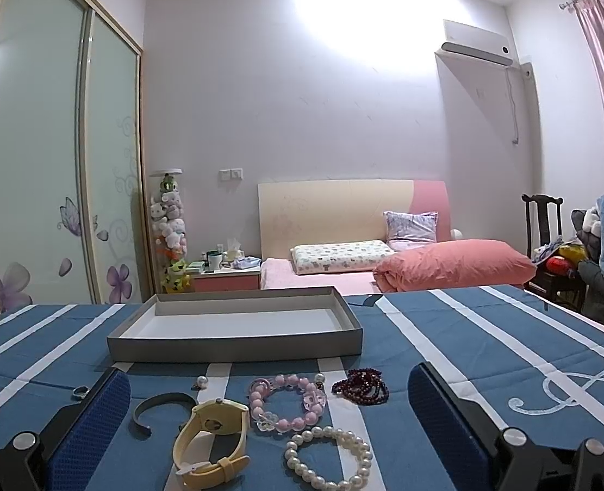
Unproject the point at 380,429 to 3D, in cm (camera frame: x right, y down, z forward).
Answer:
(7.1, 15.5, 25.2)

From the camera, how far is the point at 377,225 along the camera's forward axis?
2.459m

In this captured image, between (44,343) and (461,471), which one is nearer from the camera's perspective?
(461,471)

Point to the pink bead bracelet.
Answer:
(288, 403)

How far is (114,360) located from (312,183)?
2.167 meters

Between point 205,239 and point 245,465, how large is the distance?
2363mm

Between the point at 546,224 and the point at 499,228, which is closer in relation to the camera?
the point at 546,224

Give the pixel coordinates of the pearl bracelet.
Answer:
(328, 460)

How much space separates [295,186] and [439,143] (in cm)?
125.3

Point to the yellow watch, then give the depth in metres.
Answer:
(212, 443), 0.235 metres

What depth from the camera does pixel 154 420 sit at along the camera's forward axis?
261 mm

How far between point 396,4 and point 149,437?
328.4 centimetres

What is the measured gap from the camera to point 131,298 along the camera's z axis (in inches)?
79.92

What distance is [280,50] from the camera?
2.331m

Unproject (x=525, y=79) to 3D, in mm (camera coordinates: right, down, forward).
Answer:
(2245, -1668, 2470)

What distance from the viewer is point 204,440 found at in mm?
239

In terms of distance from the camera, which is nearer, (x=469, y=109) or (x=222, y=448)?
(x=222, y=448)

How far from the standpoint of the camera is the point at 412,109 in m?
2.472

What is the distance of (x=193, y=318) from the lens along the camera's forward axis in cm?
53.2

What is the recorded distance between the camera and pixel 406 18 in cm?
236.2
